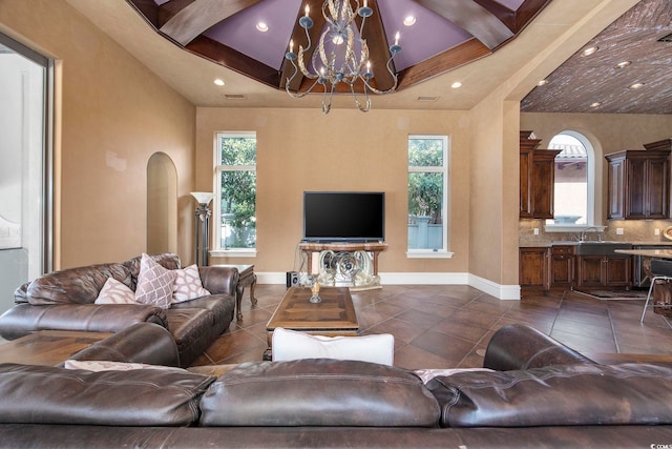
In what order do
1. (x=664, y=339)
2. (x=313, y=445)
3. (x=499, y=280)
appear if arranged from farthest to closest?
(x=499, y=280)
(x=664, y=339)
(x=313, y=445)

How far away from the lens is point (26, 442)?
1.82 feet

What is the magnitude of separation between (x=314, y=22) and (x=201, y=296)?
3229 mm

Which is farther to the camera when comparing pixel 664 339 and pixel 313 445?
pixel 664 339

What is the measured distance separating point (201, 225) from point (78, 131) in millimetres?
2469

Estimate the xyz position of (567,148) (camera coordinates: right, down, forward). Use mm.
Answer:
(4517, -1475, 5555)

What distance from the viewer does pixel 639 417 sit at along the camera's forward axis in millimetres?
629

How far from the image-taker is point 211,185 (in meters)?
5.22

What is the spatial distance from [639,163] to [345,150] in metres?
5.20

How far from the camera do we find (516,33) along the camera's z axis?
3.02 metres

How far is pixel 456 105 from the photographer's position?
5.02 meters

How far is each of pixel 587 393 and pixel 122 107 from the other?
4491mm

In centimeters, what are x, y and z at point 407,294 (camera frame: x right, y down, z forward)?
(113, 111, 448)

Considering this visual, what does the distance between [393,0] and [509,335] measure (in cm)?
347

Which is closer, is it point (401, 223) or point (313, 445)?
point (313, 445)

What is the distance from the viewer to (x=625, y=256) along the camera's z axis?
4.80 metres

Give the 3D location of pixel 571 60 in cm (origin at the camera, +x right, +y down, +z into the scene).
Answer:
(304, -211, 367)

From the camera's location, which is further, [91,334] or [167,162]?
[167,162]

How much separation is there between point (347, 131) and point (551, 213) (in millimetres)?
3797

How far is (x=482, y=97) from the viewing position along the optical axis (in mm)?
4699

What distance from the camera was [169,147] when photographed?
14.2 feet

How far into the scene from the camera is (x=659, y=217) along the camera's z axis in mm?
5023

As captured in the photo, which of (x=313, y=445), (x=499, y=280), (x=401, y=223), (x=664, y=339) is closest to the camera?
(x=313, y=445)
